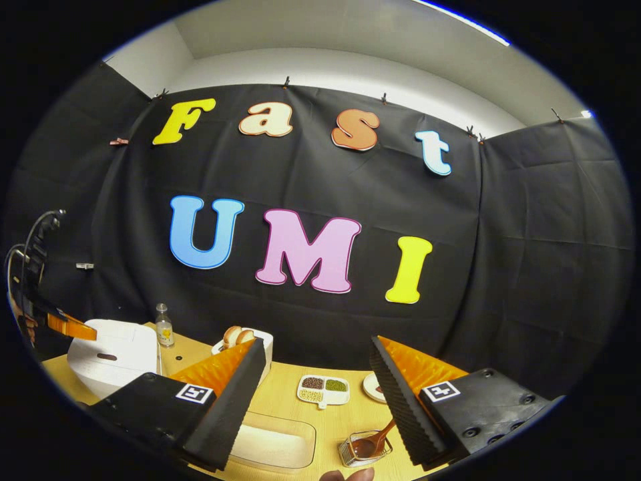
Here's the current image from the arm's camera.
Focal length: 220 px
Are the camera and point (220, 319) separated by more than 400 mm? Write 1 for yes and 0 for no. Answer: 1
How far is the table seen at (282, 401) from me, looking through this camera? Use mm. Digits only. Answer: 432
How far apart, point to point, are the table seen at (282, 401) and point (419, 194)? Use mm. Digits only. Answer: 992
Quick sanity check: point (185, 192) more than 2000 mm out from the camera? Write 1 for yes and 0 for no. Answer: 0
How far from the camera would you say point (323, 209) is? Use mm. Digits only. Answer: 802
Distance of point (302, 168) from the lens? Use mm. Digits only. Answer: 806
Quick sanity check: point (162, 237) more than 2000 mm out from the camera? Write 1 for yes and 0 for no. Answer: 0
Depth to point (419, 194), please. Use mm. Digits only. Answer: 839
